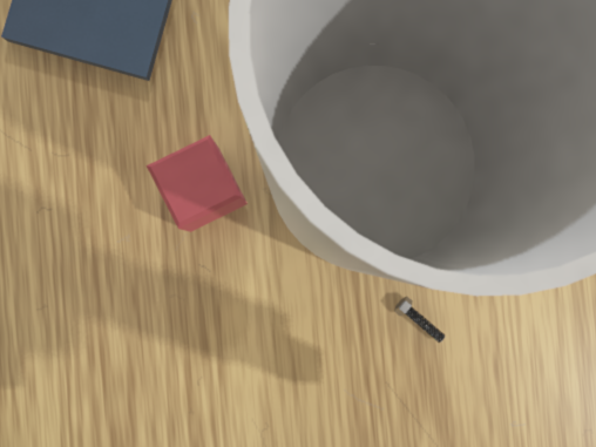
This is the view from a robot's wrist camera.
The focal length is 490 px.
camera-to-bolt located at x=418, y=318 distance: 0.17 metres
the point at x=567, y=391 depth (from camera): 0.17 metres
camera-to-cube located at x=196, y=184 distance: 0.16 metres
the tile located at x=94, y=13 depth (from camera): 0.18 metres
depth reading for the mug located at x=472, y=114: 0.17 metres
